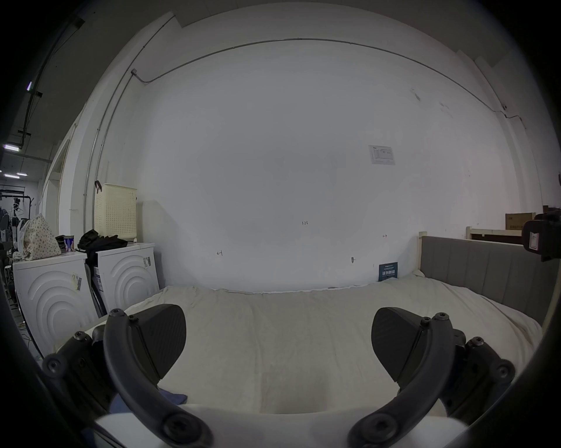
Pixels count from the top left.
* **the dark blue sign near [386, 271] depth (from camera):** 1.09 metres
